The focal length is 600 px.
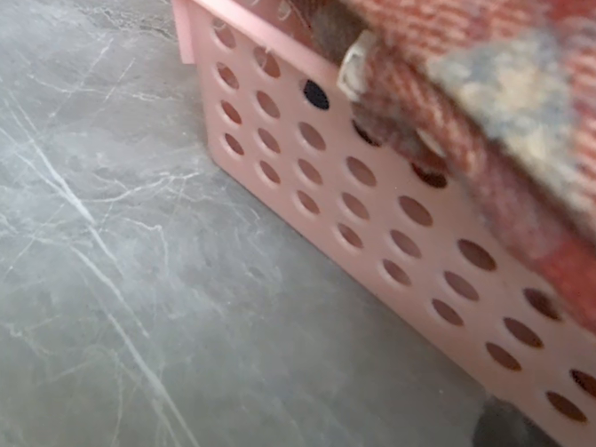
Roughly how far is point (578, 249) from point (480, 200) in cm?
1.3

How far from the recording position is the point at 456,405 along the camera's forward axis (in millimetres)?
181

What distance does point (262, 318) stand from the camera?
0.188 metres

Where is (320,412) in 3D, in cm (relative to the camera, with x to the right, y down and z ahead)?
(0.4, 4.6, 17.7)

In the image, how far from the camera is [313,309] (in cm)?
19.0

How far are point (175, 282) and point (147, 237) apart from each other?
18 mm

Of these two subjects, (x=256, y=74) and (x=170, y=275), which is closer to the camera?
(x=256, y=74)

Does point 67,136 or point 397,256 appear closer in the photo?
point 397,256

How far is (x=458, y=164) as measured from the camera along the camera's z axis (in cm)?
9.1

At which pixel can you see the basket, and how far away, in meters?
(333, 174), 0.160 meters

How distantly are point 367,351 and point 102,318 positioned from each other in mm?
78

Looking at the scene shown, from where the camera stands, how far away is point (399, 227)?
156 millimetres

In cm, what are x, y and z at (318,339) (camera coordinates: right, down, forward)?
(0.4, 3.0, 18.6)

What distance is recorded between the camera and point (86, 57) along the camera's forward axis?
0.232 meters

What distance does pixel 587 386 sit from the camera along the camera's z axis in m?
0.150

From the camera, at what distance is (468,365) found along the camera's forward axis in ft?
0.596

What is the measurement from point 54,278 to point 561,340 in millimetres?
138

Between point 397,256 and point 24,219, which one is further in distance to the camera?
point 24,219
